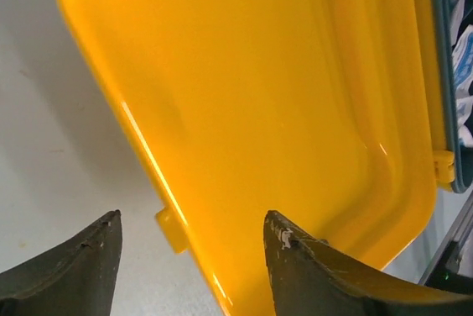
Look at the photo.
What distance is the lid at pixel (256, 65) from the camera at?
16.8 cm
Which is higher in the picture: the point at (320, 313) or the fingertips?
the fingertips
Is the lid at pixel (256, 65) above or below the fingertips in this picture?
above
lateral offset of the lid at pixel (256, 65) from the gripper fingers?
right 3.0 cm
